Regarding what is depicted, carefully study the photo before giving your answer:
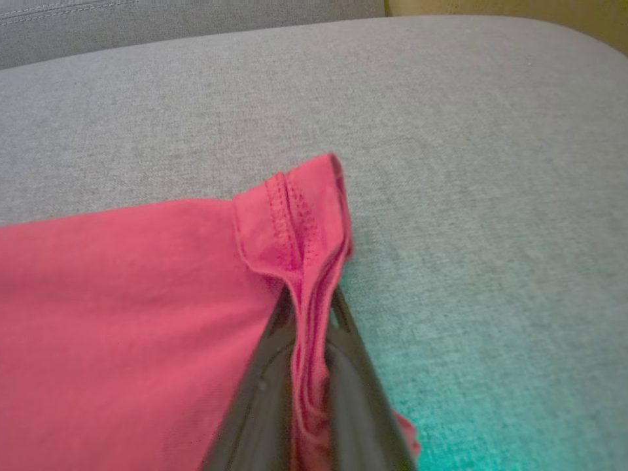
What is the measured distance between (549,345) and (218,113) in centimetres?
15.6

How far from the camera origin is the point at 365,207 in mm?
121

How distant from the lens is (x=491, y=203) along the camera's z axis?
0.125 m

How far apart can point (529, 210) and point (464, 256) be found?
0.122 feet

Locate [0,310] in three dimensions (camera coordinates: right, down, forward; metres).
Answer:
(-0.093, 0.022, 0.089)

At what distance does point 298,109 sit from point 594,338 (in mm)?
143

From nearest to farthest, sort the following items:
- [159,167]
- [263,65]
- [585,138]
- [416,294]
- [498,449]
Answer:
[498,449]
[416,294]
[159,167]
[585,138]
[263,65]

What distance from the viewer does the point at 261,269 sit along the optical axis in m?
0.093

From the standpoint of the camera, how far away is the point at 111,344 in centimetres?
8.6

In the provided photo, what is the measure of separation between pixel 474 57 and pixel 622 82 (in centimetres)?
9.0

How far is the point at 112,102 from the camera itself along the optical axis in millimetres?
158

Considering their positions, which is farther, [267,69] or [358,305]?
[267,69]

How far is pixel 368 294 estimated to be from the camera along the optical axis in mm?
102

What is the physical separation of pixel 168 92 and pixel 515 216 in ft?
0.543

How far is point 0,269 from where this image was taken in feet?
0.302

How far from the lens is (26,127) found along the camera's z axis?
0.481 feet

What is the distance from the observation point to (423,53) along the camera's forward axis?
0.191 m

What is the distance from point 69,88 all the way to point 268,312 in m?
0.170

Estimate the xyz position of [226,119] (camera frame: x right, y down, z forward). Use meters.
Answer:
(-0.040, -0.052, 0.149)

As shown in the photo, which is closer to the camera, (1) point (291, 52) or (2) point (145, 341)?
(2) point (145, 341)

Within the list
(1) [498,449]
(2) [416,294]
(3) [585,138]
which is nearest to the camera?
(1) [498,449]

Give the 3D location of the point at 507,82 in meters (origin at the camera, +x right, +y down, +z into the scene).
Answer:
(0.102, -0.081, 0.176)
